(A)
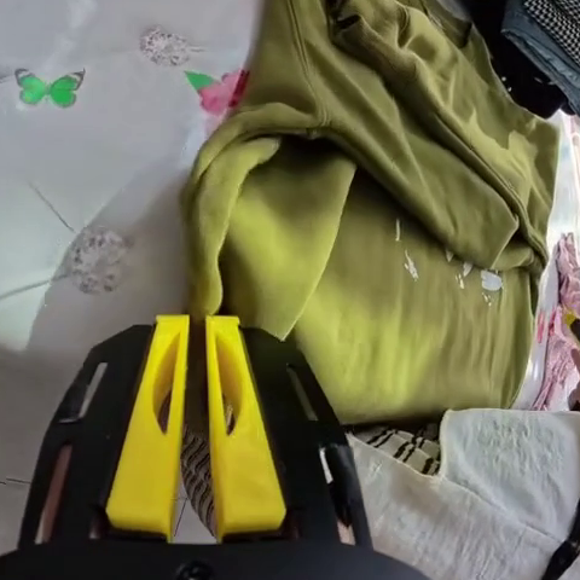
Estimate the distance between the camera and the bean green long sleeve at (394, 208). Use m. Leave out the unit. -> 0.260
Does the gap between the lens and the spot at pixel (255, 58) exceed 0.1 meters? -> Yep
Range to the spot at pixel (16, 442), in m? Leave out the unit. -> 0.615
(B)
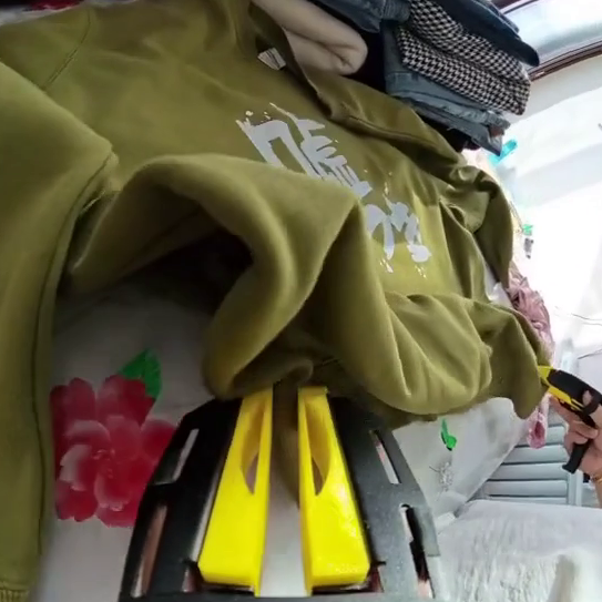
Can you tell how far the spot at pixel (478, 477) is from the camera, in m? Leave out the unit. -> 0.309
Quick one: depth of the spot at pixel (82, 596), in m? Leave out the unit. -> 0.073
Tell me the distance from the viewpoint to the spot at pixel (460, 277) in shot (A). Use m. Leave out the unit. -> 0.329
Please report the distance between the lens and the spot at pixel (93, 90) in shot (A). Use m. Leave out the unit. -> 0.134
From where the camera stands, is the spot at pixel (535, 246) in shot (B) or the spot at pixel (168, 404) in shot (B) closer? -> spot at pixel (168, 404) in shot (B)
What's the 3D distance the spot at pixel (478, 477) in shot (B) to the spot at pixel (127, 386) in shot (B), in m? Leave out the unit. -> 0.397
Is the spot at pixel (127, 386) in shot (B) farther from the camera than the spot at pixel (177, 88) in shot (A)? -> Nope
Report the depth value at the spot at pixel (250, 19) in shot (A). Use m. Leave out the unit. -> 0.192
